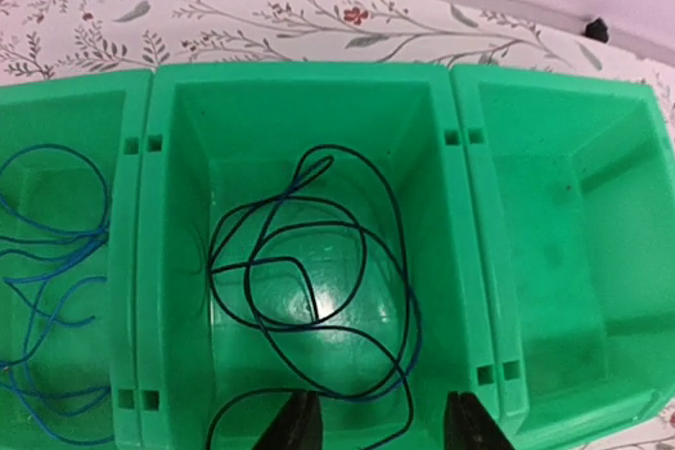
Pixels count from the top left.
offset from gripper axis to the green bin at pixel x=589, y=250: right by 12.6 centimetres and down by 5.2 centimetres
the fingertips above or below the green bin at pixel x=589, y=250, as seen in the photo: below
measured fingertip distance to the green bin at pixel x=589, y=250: 19.8 centimetres
